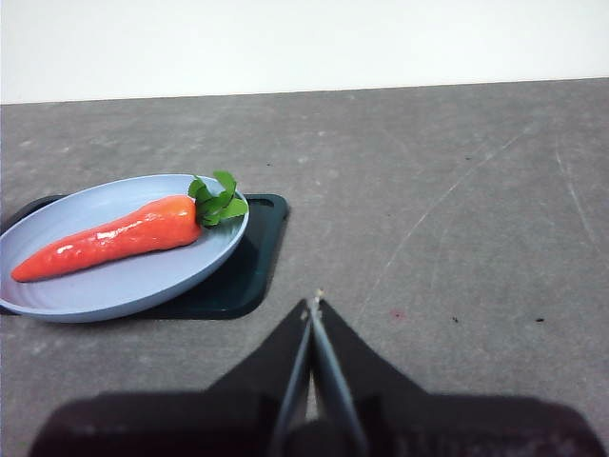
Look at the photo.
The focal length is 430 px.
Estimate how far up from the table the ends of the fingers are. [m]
approximately 0.118 m

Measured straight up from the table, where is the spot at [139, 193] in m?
approximately 0.021 m

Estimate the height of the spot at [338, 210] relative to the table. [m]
approximately 0.000 m

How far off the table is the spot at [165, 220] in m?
approximately 0.040 m

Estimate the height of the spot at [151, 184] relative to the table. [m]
approximately 0.026 m

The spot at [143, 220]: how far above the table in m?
approximately 0.042 m

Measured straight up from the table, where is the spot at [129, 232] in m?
approximately 0.036 m

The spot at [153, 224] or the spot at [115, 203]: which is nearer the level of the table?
the spot at [115, 203]

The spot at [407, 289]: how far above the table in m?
approximately 0.000 m

